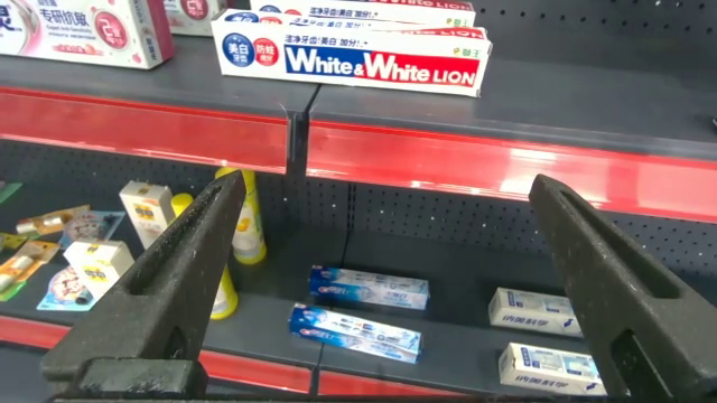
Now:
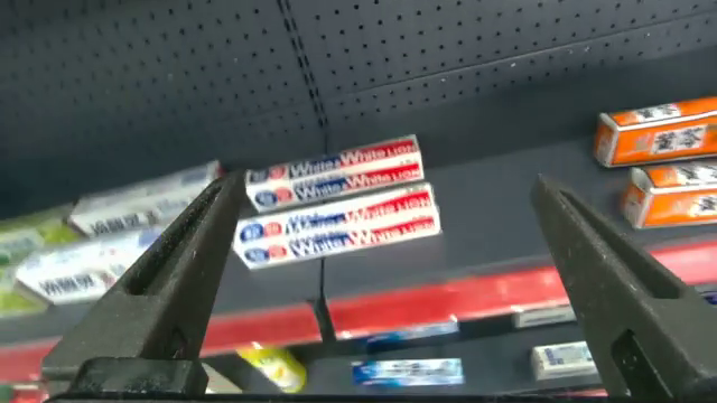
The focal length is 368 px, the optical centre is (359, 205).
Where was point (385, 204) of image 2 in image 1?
[424, 29]
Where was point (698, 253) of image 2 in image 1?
out of view
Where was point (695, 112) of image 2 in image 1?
out of view
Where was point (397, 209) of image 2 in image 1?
[438, 33]
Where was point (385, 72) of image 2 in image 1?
out of view
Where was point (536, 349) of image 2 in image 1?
[511, 345]
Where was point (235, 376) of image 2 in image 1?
hidden
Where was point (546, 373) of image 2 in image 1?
[514, 375]
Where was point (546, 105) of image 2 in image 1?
[617, 46]
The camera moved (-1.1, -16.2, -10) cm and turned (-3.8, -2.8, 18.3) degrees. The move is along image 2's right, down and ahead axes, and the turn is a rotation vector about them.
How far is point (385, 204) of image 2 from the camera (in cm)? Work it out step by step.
Match in image 1: (424, 29)
Lens distortion: small
Without the rotation = (424, 29) rotated by (3.8, 2.8, -18.3) degrees = (380, -18)
Disparity in y = -18 - 204 = -222 px
Pixels from centre = -18 - 205 = -223 px
Depth = (focal length * move down - pixels from centre * move ahead) / disparity = (368 * (-16.2) - (-223) * (-10)) / (-222) = (-5961.6 - 2230) / (-222) = -8191.6 / (-222) = 36.9 cm
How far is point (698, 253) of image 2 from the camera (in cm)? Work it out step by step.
Match in image 1: out of view, so can't triangulate
Depth by eye ~ 30.8 cm
